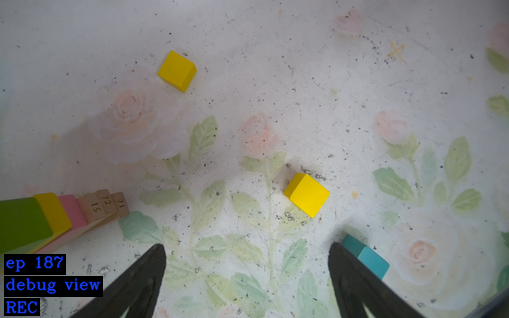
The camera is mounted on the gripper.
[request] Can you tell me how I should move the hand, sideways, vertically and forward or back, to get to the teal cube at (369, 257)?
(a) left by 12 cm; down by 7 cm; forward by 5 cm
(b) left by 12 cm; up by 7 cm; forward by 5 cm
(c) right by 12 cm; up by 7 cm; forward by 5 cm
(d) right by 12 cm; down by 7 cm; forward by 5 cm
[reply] (d)
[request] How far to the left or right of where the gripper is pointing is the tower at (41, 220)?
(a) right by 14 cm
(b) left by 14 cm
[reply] (b)
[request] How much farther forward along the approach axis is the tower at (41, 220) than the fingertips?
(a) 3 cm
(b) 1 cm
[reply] (a)
